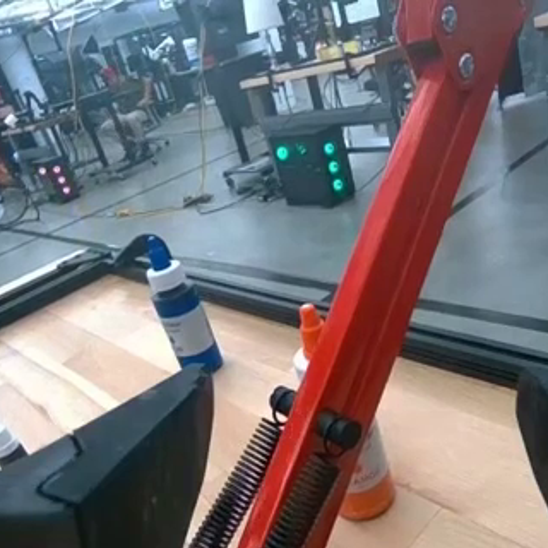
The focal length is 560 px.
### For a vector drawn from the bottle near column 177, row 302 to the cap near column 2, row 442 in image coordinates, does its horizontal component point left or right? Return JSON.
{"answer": "left"}

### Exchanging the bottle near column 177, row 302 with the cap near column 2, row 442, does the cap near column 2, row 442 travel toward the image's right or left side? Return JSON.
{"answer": "right"}

